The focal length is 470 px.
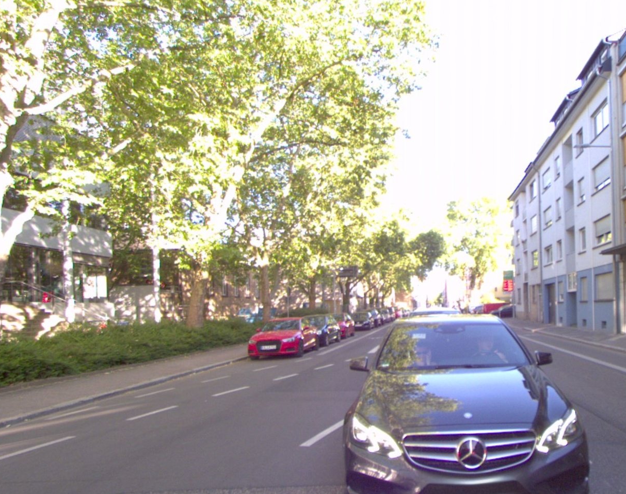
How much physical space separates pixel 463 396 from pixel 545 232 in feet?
110

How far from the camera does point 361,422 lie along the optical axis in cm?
341

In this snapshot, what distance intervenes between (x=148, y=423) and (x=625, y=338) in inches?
708

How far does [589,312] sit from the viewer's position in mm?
22584

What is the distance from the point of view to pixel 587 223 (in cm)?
2309

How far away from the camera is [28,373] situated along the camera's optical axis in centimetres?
1171

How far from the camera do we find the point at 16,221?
12974 mm

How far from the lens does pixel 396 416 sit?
10.8 ft

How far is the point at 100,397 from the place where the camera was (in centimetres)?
1095

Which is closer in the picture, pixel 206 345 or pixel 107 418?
pixel 107 418

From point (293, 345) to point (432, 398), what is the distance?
1304 cm

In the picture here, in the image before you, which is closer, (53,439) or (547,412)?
(547,412)

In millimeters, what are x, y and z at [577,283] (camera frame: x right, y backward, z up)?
(15467, -24631, -1951)

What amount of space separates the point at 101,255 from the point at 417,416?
115 ft

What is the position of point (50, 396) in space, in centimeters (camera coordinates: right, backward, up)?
(-527, -1120, -324)

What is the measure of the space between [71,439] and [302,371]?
22.0 ft

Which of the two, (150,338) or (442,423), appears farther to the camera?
(150,338)

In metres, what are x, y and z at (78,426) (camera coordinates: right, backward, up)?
(-3.65, -8.49, -2.98)

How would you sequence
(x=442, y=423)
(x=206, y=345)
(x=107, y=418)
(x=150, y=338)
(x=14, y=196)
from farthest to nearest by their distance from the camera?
1. (x=206, y=345)
2. (x=150, y=338)
3. (x=14, y=196)
4. (x=107, y=418)
5. (x=442, y=423)

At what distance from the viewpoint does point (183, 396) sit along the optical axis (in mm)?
10638

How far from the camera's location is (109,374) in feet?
45.9

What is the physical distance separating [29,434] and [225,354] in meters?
11.2

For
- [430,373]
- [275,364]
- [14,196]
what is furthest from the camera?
[275,364]
